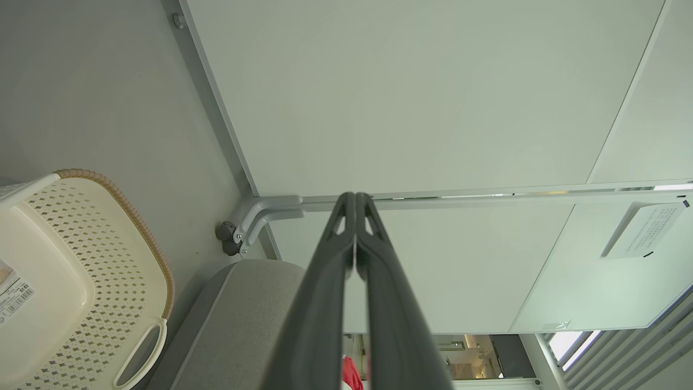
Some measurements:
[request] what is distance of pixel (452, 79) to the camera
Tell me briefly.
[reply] About 685 mm from the camera.
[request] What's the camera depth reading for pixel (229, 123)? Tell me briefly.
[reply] About 805 mm.
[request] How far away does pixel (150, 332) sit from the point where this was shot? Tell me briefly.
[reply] Approximately 423 mm.
